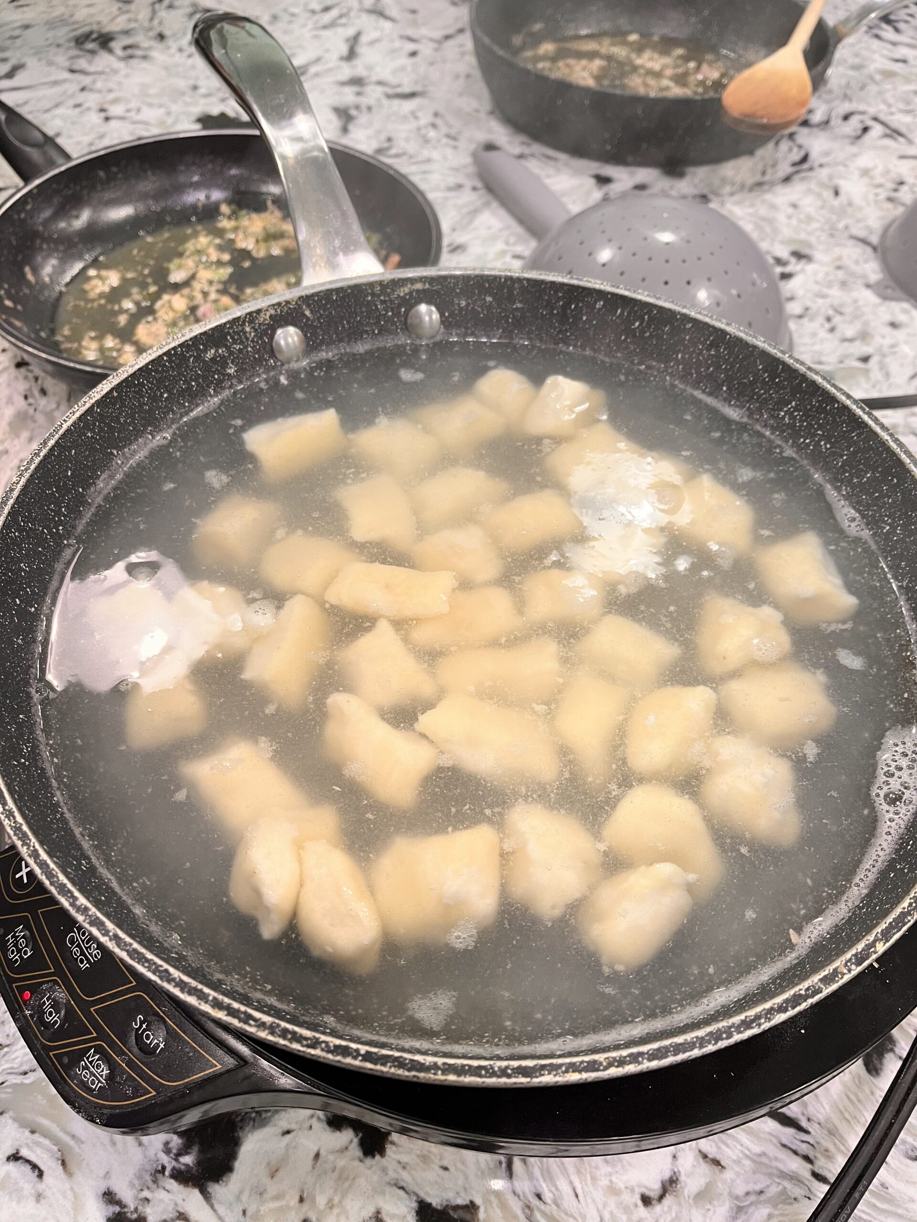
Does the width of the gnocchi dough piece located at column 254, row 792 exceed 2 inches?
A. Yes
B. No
B. No
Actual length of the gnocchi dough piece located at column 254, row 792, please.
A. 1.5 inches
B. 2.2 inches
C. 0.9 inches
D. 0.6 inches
B. 2.2 inches
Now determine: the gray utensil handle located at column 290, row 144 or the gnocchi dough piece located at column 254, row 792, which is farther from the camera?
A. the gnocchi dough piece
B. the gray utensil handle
B. the gray utensil handle
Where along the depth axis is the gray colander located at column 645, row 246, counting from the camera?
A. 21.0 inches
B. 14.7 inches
A. 21.0 inches
